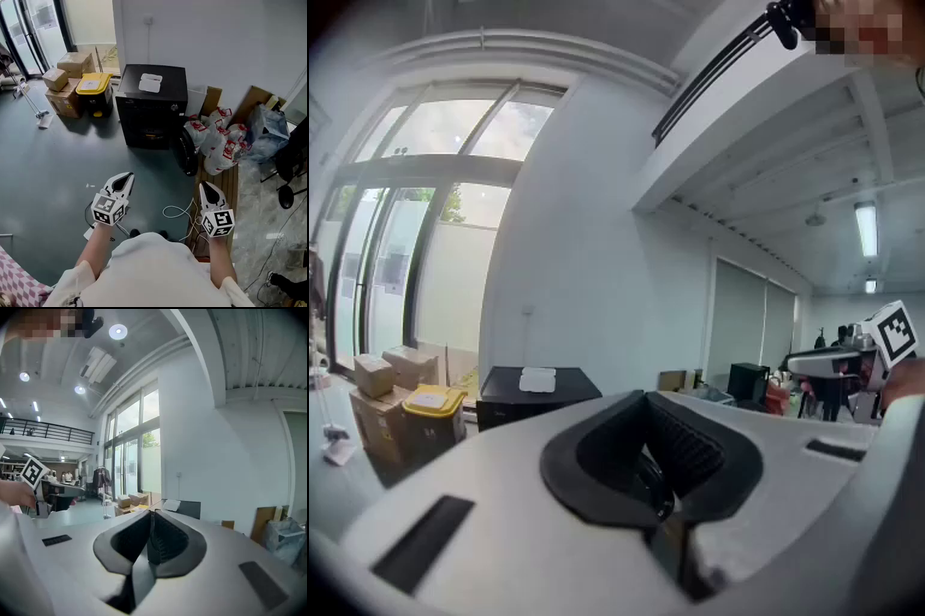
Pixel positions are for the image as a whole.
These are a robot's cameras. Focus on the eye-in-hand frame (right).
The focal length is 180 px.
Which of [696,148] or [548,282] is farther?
[548,282]

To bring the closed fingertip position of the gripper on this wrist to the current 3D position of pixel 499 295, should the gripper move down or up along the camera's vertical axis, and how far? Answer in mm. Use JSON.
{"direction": "up", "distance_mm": 153}

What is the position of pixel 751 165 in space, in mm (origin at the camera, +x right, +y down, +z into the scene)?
(1157, -1294, 1084)

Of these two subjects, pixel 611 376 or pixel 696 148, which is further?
pixel 611 376

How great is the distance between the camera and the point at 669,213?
6.273 feet

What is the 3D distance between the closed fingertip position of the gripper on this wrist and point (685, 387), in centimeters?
217.1

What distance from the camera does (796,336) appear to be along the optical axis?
11.328 ft

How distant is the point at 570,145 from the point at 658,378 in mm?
2767

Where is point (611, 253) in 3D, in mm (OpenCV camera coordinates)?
(-60, -540, 1760)

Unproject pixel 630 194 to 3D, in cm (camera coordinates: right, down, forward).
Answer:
(12.4, -127.3, 183.3)

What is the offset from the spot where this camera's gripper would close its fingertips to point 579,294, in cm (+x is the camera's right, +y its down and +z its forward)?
(-37.1, -17.6, 154.7)

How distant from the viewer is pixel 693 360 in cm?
207.5

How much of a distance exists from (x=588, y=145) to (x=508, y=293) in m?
1.824

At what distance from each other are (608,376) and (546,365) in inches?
23.38

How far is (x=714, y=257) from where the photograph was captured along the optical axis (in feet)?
7.290

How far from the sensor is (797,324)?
11.448 feet

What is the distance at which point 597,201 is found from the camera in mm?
1718

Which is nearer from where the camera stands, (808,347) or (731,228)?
(731,228)

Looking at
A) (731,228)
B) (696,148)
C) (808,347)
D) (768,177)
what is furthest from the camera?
(808,347)

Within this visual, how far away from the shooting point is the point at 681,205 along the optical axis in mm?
1969

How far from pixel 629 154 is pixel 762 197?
5.384ft

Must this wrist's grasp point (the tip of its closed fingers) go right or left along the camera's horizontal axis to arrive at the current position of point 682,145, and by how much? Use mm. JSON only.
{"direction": "right", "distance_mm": 385}

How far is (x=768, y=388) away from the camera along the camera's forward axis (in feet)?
6.926

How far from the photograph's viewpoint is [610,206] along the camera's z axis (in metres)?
1.759

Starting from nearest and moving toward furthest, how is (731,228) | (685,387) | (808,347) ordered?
(685,387) → (731,228) → (808,347)

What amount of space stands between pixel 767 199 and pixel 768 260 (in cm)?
174.8

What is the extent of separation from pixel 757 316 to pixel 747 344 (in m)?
0.623
